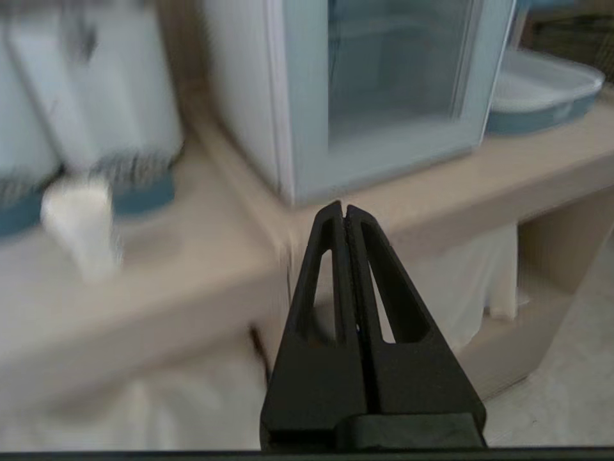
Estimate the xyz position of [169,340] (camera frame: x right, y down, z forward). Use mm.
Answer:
(-176, 141, 530)

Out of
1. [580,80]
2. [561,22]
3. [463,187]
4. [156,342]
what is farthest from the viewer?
[561,22]

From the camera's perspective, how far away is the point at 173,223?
0.60 m

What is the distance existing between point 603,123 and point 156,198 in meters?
0.87

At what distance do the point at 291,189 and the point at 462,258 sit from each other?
0.49m

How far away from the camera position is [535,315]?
1077 mm

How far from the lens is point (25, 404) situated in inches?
18.97

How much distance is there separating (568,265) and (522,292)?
0.14 metres

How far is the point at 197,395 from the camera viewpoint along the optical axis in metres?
0.76

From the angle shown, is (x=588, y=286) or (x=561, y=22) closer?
(x=588, y=286)

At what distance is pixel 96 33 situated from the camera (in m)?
0.56

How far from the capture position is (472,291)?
963 mm

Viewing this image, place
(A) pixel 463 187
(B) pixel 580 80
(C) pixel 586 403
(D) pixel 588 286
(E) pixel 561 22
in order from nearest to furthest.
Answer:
(A) pixel 463 187 < (B) pixel 580 80 < (C) pixel 586 403 < (D) pixel 588 286 < (E) pixel 561 22

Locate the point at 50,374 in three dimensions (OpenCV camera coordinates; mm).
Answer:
(-294, 165, 471)

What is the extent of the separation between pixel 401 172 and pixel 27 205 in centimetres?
57.2

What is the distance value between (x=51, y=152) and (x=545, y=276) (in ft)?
4.06

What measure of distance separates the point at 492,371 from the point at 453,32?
918 millimetres

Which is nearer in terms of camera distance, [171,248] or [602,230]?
[171,248]

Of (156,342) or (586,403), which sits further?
(586,403)

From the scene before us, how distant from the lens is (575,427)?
49.27 inches

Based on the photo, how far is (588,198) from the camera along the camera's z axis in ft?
3.29

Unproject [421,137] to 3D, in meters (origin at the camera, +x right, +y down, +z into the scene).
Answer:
(0.185, -0.149, 0.666)

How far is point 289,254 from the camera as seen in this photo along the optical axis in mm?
528
